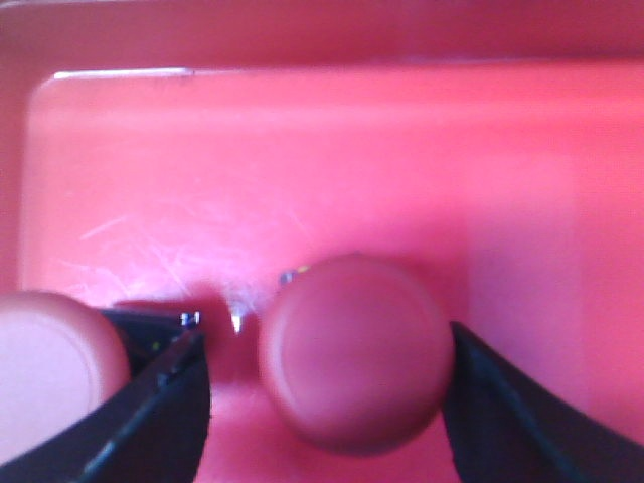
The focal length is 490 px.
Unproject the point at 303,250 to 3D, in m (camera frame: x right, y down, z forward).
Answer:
(-0.005, 0.007, 0.175)

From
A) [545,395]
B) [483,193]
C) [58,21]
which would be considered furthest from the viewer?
[483,193]

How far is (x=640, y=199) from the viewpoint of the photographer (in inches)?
7.09

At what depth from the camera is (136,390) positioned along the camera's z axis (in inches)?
3.38

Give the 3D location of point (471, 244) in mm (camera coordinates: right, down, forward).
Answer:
(54, 5, 176)

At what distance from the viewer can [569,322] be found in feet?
0.568

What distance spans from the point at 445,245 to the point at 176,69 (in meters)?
0.116

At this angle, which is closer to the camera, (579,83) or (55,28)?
(55,28)

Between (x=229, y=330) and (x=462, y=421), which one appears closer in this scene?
(x=462, y=421)

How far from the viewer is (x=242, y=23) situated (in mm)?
159

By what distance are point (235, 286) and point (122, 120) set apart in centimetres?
7.3

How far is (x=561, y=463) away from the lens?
0.206 feet

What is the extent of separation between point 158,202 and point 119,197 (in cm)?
1.4

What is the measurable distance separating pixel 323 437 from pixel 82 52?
15.2 cm

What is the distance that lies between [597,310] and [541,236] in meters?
0.031

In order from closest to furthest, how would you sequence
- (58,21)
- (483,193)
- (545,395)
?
(545,395) < (58,21) < (483,193)

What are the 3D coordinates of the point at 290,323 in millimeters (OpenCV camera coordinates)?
(-6, 18, 96)

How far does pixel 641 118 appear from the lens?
0.184 metres

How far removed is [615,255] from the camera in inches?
6.96

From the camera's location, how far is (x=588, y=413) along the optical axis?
0.169m

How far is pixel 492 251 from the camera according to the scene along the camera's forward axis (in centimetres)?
17.6

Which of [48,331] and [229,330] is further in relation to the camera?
[229,330]

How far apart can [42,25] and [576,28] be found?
0.570 ft
